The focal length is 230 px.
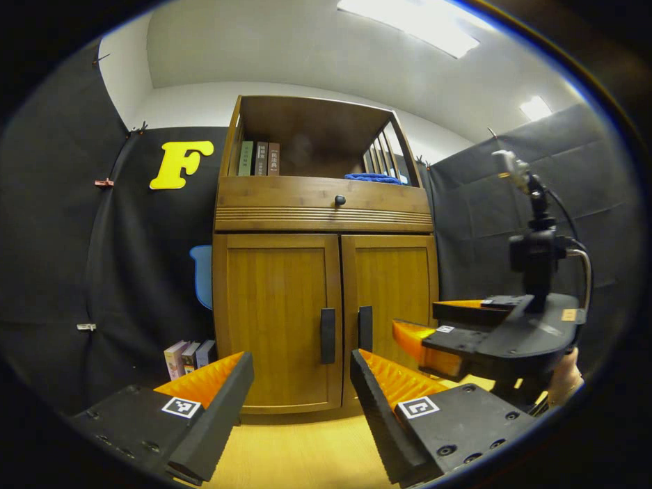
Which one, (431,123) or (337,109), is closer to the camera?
(337,109)

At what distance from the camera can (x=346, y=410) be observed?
47.7 centimetres

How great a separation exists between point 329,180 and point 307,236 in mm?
179

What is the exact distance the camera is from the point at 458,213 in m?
1.256

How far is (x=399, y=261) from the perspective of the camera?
55.6 centimetres

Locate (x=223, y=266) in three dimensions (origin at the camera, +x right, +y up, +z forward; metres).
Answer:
(-0.220, -0.055, 0.440)

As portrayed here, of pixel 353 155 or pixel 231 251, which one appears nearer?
pixel 231 251

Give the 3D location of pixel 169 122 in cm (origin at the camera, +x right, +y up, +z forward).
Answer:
(-91.7, 85.9, 90.6)

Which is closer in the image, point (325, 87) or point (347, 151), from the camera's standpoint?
point (347, 151)

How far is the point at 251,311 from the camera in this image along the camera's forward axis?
441 millimetres

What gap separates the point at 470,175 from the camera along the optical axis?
46.13 inches

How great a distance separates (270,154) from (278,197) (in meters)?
0.392

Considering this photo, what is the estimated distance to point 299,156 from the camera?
0.957 m

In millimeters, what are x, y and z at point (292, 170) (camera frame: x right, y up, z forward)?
(-141, 371, 928)

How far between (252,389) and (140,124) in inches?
64.32

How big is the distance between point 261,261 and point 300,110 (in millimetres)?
682

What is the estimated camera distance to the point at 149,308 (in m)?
0.700

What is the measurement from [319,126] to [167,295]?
3.446 feet

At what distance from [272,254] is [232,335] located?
226 millimetres

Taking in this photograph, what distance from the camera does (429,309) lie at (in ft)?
1.828

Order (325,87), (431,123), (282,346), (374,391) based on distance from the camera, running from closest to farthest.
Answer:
1. (374,391)
2. (282,346)
3. (325,87)
4. (431,123)

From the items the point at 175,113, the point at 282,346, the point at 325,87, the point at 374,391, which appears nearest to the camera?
the point at 374,391

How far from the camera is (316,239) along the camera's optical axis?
0.507 meters
